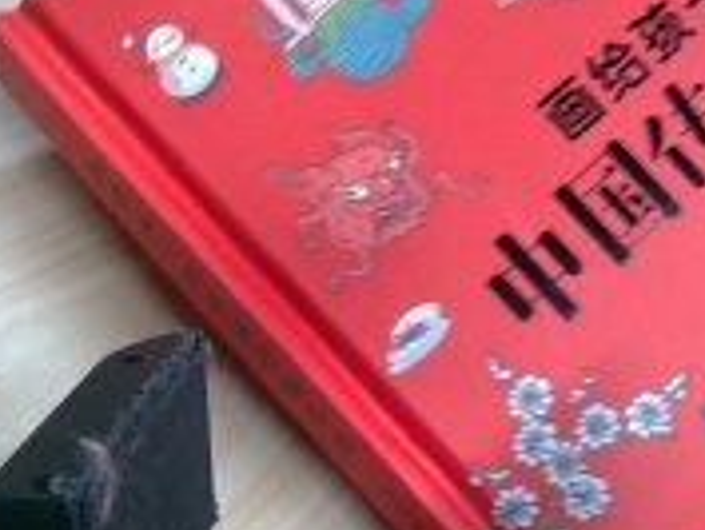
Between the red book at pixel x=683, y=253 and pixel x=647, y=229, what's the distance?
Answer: 0.007 m
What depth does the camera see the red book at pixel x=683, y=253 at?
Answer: 0.132 m
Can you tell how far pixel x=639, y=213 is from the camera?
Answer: 0.134 m
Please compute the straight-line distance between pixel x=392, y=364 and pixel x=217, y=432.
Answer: 0.042 m
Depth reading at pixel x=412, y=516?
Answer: 0.116 m
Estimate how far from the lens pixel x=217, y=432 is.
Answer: 0.147 m
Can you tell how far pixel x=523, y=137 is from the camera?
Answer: 0.136 m
